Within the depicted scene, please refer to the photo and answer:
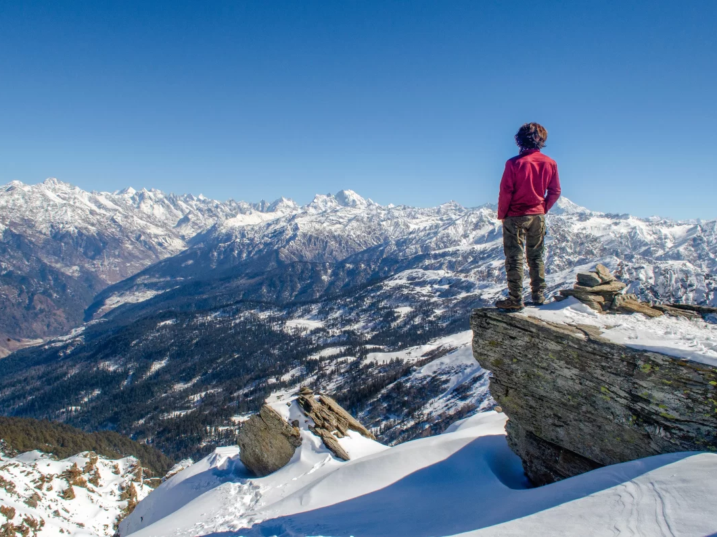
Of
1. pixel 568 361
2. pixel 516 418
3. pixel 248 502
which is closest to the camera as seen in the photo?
pixel 568 361

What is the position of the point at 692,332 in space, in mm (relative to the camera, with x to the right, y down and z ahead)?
(9780, 1891, 11547)

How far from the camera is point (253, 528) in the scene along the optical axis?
14487mm

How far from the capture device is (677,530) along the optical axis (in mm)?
6833

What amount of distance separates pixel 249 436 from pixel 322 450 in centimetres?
590

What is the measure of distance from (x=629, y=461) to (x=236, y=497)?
17890 millimetres

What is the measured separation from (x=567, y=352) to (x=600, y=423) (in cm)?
231

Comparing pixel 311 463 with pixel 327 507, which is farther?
pixel 311 463

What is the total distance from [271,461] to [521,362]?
17665 mm

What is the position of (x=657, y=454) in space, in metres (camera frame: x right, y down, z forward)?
(8.03, 5.01, 10.52)

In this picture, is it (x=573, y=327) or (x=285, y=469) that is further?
(x=285, y=469)

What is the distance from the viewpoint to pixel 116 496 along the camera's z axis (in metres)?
75.5

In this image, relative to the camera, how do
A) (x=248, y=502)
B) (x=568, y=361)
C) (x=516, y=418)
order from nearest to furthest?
(x=568, y=361), (x=516, y=418), (x=248, y=502)

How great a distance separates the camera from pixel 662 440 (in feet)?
34.4

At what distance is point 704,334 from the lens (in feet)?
37.6

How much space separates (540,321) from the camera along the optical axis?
12816 mm

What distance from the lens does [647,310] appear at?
13798 mm

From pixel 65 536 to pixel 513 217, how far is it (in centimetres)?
7903

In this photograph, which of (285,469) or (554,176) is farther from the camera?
(285,469)

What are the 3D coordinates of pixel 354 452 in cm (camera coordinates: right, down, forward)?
(-29, 1137, 2305)

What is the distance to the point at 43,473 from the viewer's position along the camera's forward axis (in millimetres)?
71429

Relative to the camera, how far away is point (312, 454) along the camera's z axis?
22290 millimetres

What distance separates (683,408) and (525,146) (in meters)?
8.61
